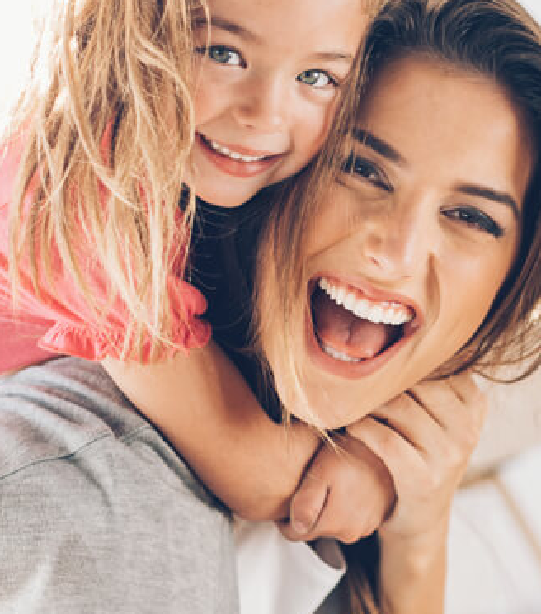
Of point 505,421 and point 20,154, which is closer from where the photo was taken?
point 20,154

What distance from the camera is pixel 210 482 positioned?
91cm

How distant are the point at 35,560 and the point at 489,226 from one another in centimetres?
40

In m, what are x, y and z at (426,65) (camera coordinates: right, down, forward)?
(0.11, -0.18, 0.92)

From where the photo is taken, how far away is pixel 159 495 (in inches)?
34.0

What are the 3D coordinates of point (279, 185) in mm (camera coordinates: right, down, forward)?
(7, -92, 970)

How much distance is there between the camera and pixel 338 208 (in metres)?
0.92

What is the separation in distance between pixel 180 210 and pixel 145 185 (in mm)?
121

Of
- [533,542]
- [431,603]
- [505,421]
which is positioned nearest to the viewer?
[431,603]

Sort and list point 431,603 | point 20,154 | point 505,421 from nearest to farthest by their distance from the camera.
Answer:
point 20,154 → point 431,603 → point 505,421

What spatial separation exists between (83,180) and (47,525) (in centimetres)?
22

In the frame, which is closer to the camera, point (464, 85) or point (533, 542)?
point (464, 85)

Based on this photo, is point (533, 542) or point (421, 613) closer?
point (421, 613)

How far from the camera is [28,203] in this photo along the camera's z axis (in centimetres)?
85

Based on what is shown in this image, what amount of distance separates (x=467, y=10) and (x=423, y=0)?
4 cm

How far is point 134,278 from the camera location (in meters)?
0.84

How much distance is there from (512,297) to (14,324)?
1.34 feet

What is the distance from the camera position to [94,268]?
87 cm

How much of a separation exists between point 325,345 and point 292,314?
6 cm

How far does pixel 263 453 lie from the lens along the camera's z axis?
0.92 meters

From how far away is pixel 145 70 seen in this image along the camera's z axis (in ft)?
2.77

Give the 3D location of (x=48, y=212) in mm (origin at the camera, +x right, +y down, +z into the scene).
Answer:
(-147, -63, 857)

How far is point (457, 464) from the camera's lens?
965 mm
